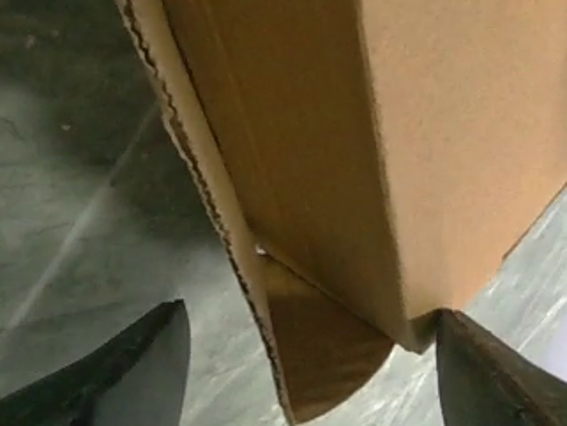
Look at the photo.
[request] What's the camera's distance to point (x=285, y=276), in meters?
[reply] ~0.165 m.
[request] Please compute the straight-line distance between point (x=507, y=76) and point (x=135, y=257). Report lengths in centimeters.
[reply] ~8.2 cm.
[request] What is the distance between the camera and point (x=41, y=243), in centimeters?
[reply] ~12.7 cm.
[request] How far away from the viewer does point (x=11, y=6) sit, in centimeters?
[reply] ~10.3 cm.
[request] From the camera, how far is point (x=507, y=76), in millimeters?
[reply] ~116 mm.
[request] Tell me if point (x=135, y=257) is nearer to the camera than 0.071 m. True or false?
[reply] False.
